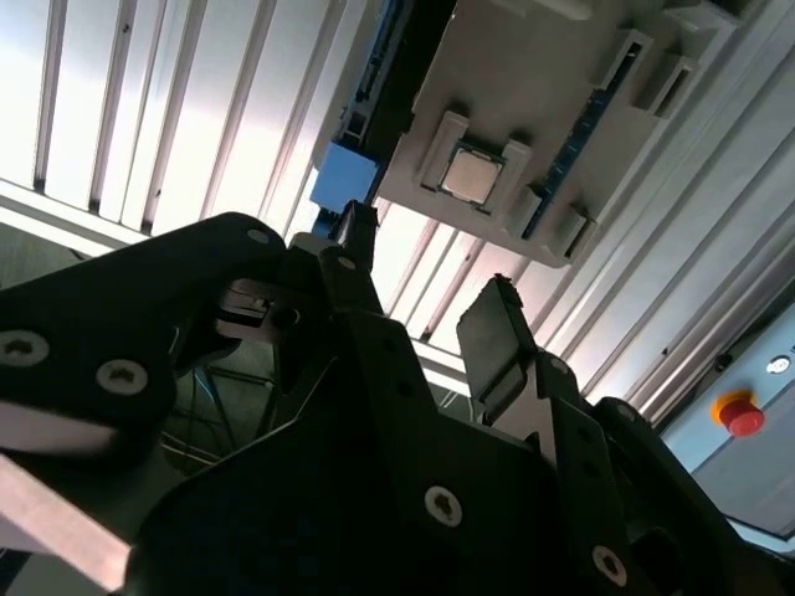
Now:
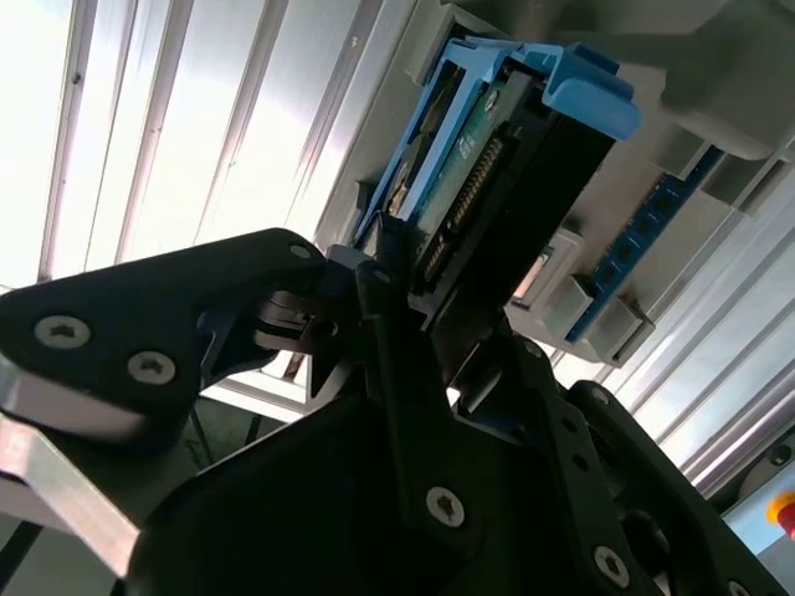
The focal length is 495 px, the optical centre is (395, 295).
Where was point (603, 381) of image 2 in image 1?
[561, 291]
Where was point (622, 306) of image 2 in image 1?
[572, 210]
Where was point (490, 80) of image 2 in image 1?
out of view
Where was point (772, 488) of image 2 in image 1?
[712, 392]
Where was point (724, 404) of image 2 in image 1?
[673, 316]
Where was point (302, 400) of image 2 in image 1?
hidden
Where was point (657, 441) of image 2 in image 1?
[615, 353]
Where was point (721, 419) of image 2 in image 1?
[671, 332]
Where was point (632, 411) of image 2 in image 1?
[590, 322]
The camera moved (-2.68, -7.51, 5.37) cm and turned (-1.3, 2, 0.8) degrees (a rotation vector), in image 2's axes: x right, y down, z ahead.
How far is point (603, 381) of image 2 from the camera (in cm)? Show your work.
Same point in image 1: (561, 291)
Lens distortion: small
Corrected for the turn = (561, 291) rotated by (1.3, -2, -0.8) degrees = (542, 278)
Parallax in y = 278 − 381 = -103 px
Pixels from centre = 278 − 295 = -17 px
Depth = (focal length × move down − pixels from centre × move ahead) ÷ parallax = (495 × (-7.51) − (-17) × 5.37) ÷ (-103) = (-3717.45 − (-91.29)) ÷ (-103) = -3626.16 ÷ (-103) = 35.2 cm
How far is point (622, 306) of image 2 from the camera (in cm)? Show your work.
Same point in image 1: (572, 210)
Lens distortion: small
Corrected for the turn = (572, 210) rotated by (1.3, -2, -0.8) degrees = (552, 197)
Parallax in y = 197 − 306 = -109 px
Pixels from centre = 197 − 295 = -98 px
Depth = (focal length × move down − pixels from centre × move ahead) ÷ parallax = (495 × (-7.51) − (-98) × 5.37) ÷ (-109) = (-3717.45 − (-526.26)) ÷ (-109) = -3191.19 ÷ (-109) = 29.3 cm
